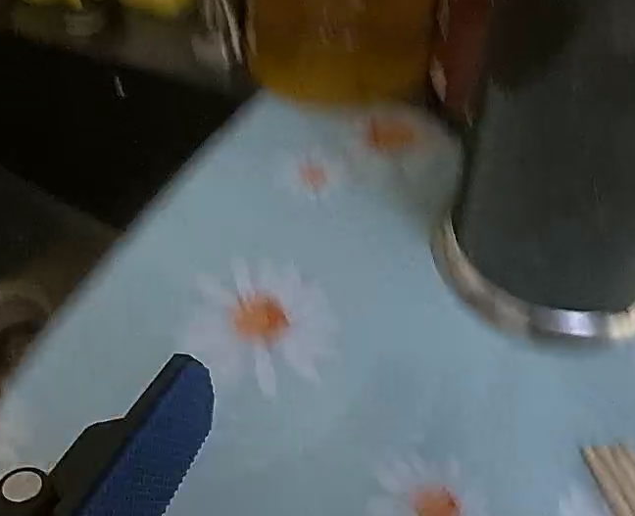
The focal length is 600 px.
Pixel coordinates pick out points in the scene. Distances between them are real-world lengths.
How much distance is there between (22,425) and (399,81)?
0.896 feet

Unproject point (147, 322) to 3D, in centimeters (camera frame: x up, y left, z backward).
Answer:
(-2.8, 7.3, -25.0)

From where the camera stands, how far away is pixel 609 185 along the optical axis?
0.178m

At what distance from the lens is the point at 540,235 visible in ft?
0.685

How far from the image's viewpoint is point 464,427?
21.6cm

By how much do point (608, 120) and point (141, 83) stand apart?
0.328 m

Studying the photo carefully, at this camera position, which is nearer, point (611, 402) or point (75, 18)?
point (611, 402)

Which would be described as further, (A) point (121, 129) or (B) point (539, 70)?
(A) point (121, 129)

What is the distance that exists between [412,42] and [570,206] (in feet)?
0.576

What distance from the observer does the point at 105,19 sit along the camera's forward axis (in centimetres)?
43.7

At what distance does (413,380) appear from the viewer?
0.230 m

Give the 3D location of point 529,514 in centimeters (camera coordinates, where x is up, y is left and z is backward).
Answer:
(-9.3, -7.0, -19.0)

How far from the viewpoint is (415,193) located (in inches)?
11.81

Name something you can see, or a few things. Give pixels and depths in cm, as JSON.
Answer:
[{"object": "dark cylindrical utensil holder", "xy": [584, 131], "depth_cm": 17.0}]

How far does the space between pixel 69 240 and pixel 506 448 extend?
458mm

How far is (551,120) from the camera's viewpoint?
0.579ft

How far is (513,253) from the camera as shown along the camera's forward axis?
223 millimetres

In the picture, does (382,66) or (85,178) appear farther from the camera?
(85,178)
